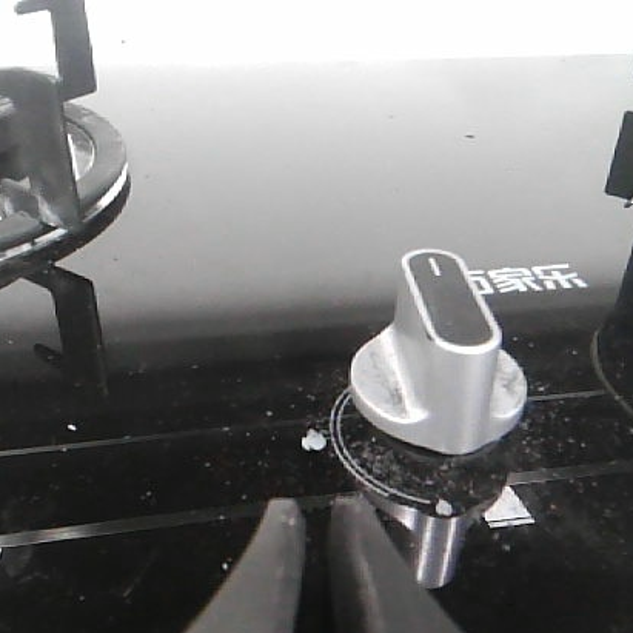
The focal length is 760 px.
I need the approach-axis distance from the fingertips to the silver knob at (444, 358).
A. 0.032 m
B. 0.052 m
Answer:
B
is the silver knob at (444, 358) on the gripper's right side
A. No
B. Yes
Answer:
B
